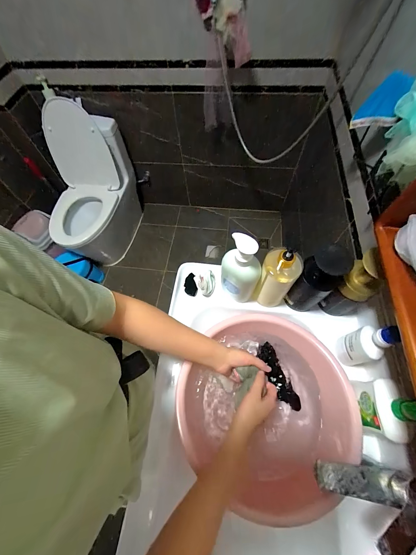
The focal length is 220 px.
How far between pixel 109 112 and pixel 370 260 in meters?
1.545

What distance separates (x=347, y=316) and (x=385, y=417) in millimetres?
239

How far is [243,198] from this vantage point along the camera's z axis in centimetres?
168.8

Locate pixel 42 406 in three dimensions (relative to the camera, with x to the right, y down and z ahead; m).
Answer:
(-0.140, 0.109, 0.188)

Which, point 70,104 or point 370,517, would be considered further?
point 70,104

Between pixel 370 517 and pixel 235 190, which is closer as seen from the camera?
pixel 370 517

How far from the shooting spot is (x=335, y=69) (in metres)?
0.872

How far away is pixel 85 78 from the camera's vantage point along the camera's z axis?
109.2 cm

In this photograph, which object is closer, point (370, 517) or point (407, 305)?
point (407, 305)

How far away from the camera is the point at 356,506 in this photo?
0.414m

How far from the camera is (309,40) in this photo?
0.860 meters

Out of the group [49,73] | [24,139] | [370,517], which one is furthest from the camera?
[24,139]

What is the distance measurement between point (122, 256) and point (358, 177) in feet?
5.108

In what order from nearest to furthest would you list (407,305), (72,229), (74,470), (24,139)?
(74,470), (407,305), (24,139), (72,229)

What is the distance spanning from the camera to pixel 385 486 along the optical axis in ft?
1.113

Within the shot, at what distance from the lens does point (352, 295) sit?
0.453m

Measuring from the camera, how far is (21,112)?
1.248 metres

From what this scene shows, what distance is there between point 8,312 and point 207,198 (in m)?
1.731

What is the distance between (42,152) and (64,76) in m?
0.449

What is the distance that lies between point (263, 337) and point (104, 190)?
1.403m

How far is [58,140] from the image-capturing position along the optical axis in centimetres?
132.1

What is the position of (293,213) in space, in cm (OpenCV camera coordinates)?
(58.2, -43.9, 152.2)

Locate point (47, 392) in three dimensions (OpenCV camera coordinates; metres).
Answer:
(-0.141, 0.101, 0.196)
